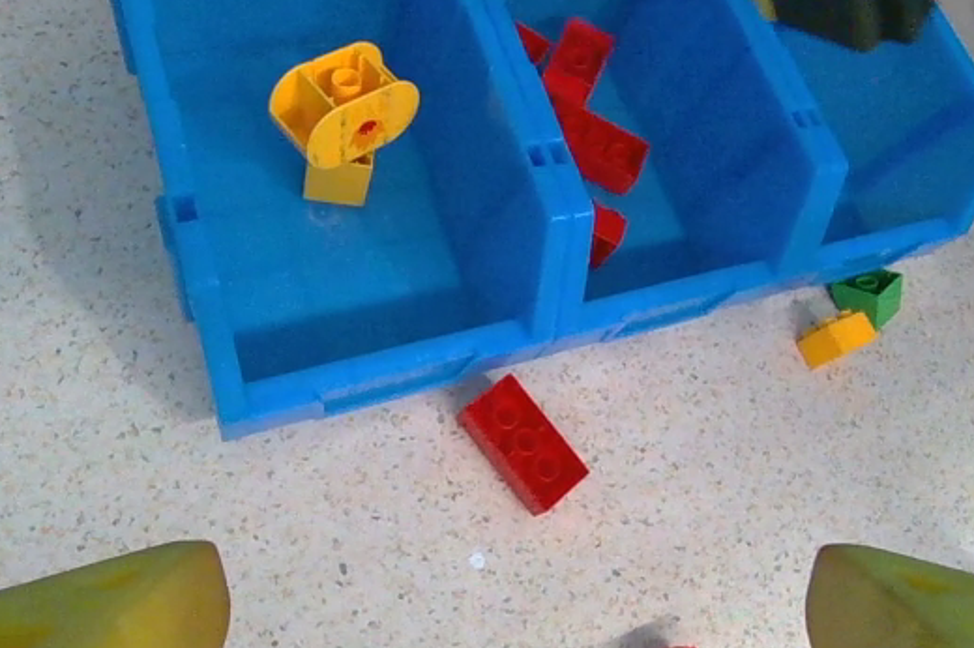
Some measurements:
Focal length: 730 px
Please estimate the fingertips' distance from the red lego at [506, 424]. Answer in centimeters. 26.9
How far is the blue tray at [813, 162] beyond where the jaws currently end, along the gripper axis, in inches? 11.5
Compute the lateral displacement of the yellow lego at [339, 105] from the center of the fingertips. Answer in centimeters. left: 8.1
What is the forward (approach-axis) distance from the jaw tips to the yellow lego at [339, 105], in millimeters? 272
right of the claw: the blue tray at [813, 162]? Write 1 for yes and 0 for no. 1
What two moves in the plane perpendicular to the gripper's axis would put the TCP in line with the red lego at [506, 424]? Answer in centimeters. left: 0.4 and down: 13.9
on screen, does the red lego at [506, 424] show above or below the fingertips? above
